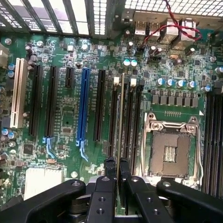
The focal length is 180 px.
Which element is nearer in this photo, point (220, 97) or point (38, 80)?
point (38, 80)

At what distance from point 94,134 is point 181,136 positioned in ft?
0.368

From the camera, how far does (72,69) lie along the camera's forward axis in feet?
0.745

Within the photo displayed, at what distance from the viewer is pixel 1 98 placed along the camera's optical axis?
22.5cm

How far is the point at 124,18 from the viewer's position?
8.60 inches

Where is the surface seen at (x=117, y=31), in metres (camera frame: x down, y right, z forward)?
(-0.106, 0.008, 0.243)

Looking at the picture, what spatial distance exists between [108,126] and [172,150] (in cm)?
8.9

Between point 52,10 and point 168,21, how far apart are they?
0.132 metres

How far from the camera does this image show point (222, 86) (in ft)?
0.808

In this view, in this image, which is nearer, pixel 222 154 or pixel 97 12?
pixel 97 12

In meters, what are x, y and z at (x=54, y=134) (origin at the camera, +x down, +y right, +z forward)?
(0.030, -0.074, 0.233)

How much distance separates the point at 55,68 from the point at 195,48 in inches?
7.32

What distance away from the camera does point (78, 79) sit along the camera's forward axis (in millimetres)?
237

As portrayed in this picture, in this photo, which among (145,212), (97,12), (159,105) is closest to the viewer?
(145,212)

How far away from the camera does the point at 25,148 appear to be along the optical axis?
0.751 ft

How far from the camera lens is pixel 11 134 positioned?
0.722 feet

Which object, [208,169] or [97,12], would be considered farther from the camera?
[208,169]

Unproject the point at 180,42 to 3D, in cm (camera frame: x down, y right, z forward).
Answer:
(-8.3, 8.3, 22.6)

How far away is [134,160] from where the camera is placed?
235 millimetres

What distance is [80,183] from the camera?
0.102m

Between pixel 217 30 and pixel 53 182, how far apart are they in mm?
282

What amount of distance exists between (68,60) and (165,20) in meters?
0.128

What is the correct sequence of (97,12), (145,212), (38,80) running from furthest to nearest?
(38,80)
(97,12)
(145,212)
